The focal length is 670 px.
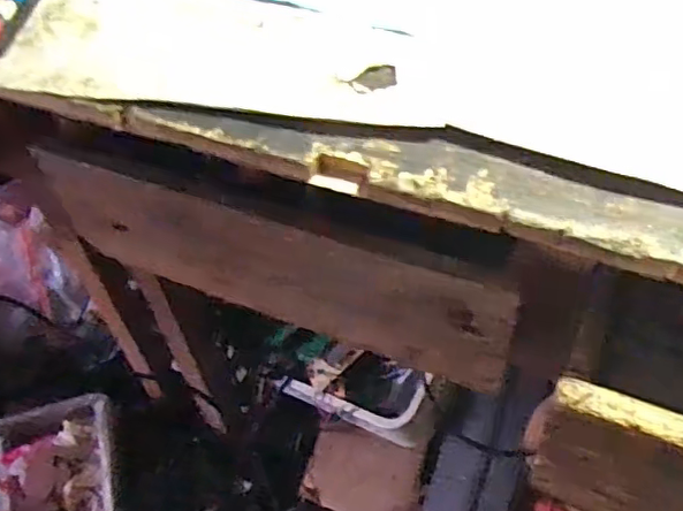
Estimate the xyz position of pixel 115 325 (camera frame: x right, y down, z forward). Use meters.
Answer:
(-0.329, 0.101, 0.992)

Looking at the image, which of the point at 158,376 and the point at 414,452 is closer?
the point at 414,452

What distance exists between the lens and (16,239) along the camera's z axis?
1.120 metres

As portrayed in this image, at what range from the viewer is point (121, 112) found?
0.455 metres

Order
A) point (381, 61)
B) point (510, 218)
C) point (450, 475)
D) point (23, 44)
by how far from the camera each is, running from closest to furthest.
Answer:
point (510, 218)
point (381, 61)
point (23, 44)
point (450, 475)

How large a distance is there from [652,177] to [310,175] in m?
0.198

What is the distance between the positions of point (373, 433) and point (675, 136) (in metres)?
0.606

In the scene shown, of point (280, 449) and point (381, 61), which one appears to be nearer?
point (381, 61)

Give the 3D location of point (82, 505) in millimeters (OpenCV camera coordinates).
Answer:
(-357, 344, 955)

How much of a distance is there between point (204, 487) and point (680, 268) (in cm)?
78.7

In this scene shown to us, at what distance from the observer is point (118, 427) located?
0.978 meters

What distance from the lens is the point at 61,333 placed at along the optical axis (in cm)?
122.6

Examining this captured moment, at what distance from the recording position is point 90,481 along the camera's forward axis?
0.967m

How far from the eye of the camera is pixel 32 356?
3.865ft

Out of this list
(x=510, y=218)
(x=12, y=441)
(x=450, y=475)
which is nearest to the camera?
(x=510, y=218)

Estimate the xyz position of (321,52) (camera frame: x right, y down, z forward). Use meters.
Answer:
(-0.014, -0.142, 0.461)

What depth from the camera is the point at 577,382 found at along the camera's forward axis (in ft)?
1.254

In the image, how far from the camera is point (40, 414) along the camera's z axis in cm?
99.9

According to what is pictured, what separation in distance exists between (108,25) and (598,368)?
1.450ft

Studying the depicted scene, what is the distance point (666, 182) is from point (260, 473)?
2.531 ft

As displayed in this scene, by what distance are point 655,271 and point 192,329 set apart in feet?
2.272

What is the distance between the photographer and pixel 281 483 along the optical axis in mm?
1005

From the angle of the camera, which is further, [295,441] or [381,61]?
[295,441]
